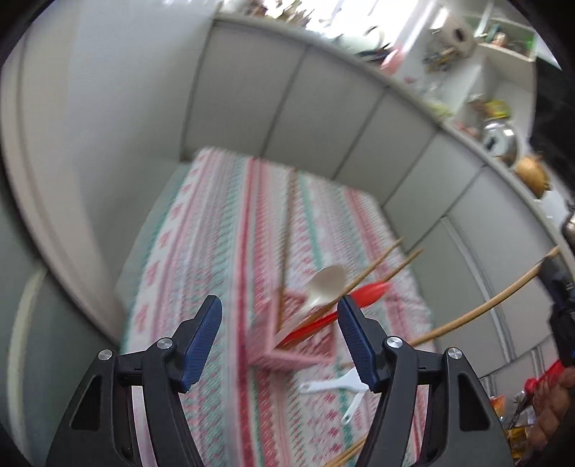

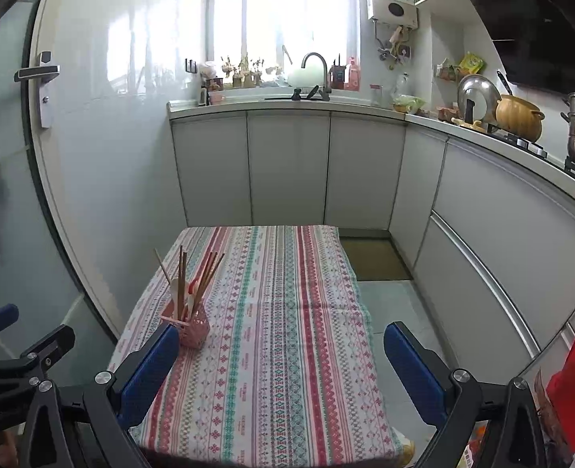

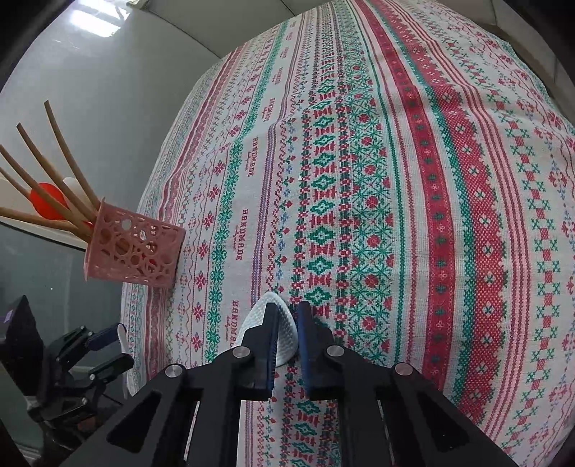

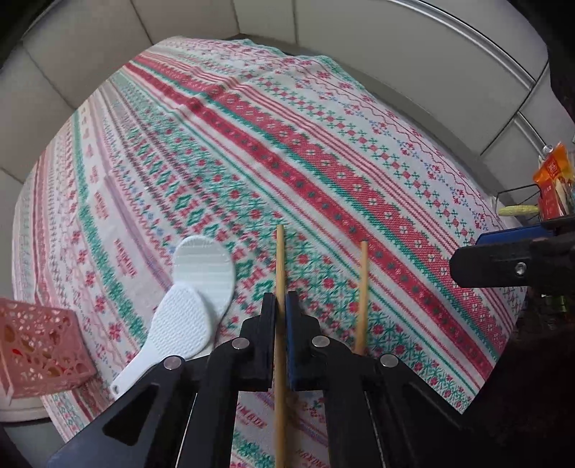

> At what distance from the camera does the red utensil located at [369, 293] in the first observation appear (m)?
0.190
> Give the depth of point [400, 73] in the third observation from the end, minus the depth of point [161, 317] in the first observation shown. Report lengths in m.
1.127
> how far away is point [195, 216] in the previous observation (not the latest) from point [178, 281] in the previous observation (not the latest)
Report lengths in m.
0.071
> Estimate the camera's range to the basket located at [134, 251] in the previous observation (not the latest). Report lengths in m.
0.179
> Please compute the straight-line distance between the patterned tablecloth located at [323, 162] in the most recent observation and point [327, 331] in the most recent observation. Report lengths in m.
0.120
